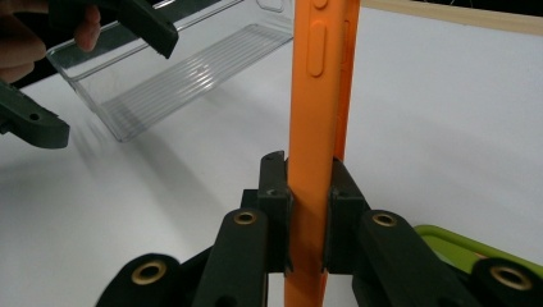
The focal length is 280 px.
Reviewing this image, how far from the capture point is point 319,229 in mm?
81

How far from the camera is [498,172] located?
0.18m

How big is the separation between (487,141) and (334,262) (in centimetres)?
18.0

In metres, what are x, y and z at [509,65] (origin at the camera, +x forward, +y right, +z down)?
(0.243, 0.210, -0.078)

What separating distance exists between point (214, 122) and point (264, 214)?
208mm

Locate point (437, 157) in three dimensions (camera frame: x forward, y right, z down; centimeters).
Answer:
(19.2, 11.6, 0.2)

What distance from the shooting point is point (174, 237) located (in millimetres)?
188

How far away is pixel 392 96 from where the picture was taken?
24.5 centimetres

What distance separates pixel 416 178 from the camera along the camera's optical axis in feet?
0.60

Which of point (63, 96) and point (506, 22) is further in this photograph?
point (63, 96)

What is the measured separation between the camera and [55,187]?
24.7 centimetres

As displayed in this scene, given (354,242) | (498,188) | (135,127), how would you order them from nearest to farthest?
(354,242) < (498,188) < (135,127)

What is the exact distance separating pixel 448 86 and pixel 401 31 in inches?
4.57

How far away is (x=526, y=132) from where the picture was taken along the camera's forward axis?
0.629ft

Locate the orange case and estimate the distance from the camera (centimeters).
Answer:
(320, 96), 6.9 centimeters

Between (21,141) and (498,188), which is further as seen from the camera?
(21,141)

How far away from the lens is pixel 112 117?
0.31m

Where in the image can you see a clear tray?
[186, 70]

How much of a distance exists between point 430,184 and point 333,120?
0.14 m
